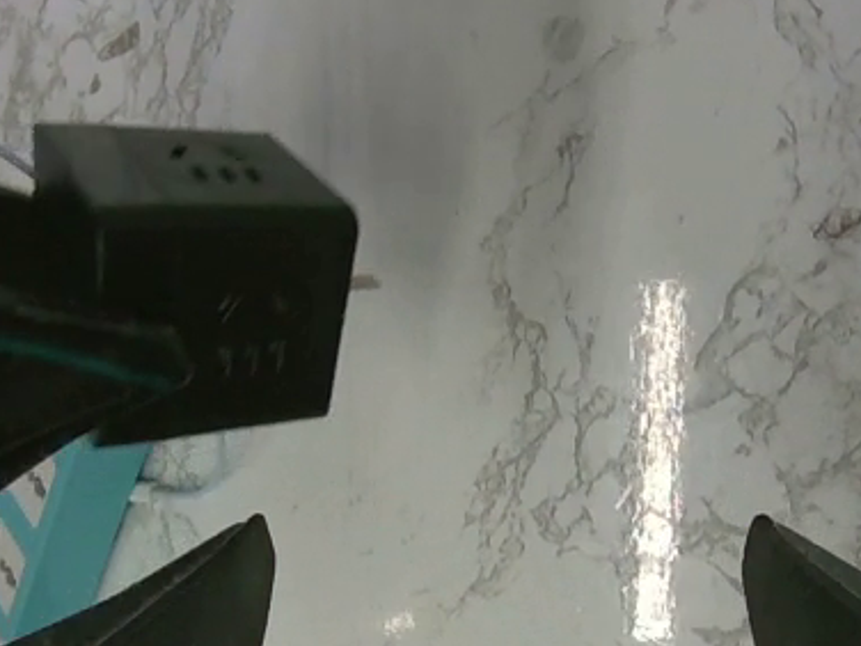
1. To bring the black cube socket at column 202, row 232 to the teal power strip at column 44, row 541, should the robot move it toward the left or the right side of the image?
left
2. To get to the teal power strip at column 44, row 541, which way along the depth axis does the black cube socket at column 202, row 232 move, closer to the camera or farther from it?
farther
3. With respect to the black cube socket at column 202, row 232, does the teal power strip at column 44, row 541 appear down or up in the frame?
down
